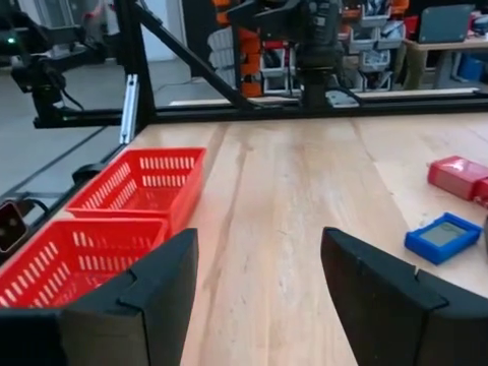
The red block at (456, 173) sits 36.7 centimeters from the gripper's fingertips.
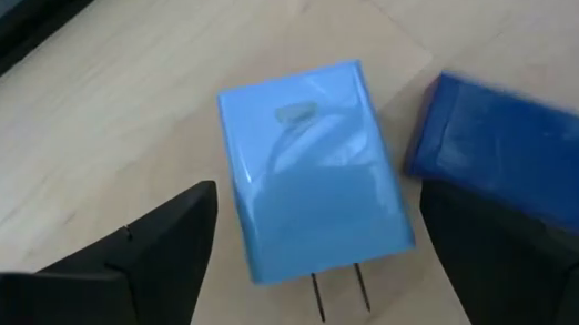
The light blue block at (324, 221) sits 1.8 centimeters from the gripper's fingertips.
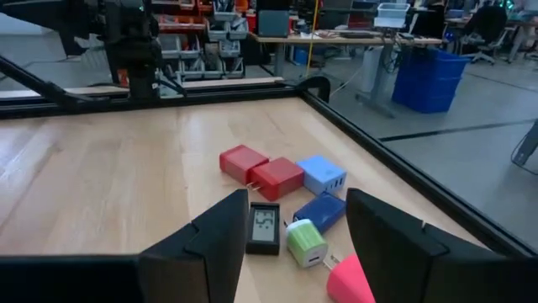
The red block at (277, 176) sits 23.4 centimeters from the gripper's fingertips.
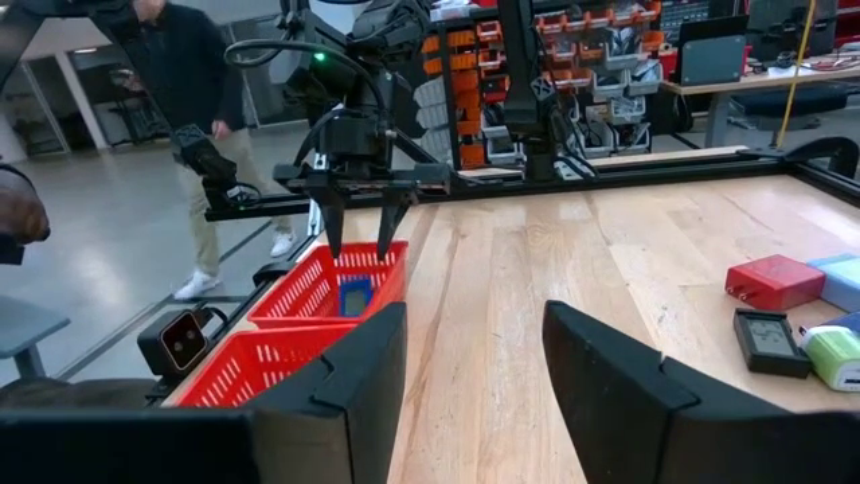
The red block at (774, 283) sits 37.8 centimeters from the gripper's fingertips.
